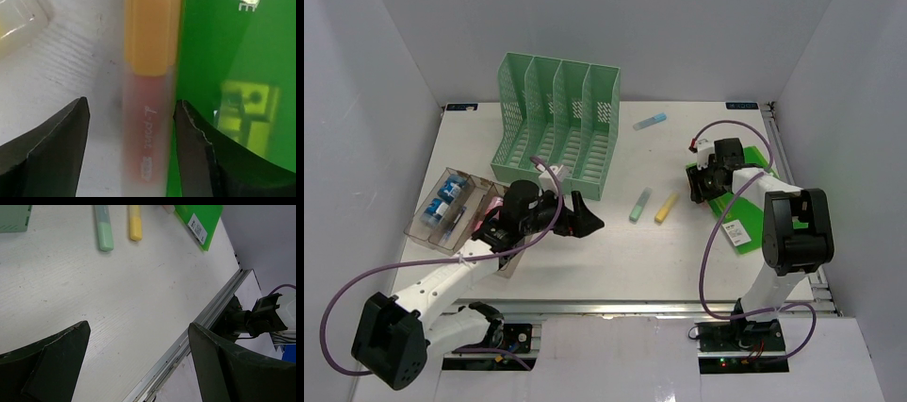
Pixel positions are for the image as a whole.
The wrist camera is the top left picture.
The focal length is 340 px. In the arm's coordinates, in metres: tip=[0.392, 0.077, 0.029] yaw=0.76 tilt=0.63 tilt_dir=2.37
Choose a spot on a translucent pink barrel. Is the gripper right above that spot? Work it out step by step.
Translucent pink barrel: pixel (148, 100)
Going straight down, the gripper lands at: (131, 107)
Gap right in the picture ≈ 0.008 m
Gap up in the picture ≈ 0.004 m
Picture right, in the arm's axes = (cos(yaw), sin(yaw)) = (cos(0.76), sin(0.76)) = (0.725, 0.689)
Picture up, in the arm's axes = (-sin(yaw), cos(yaw)) = (-0.689, 0.725)
Move = gap right × picture right + gap up × picture up = 0.008 × (0.725, 0.689) + 0.004 × (-0.689, 0.725) = (0.003, 0.008) m
New position = tip + move = (0.392, 0.077) + (0.003, 0.008) = (0.395, 0.085) m
Length of the move = √(0.003² + 0.008²) = 0.009 m
Lined up (within 0.02 m)? 0.009 < 0.02, so yes
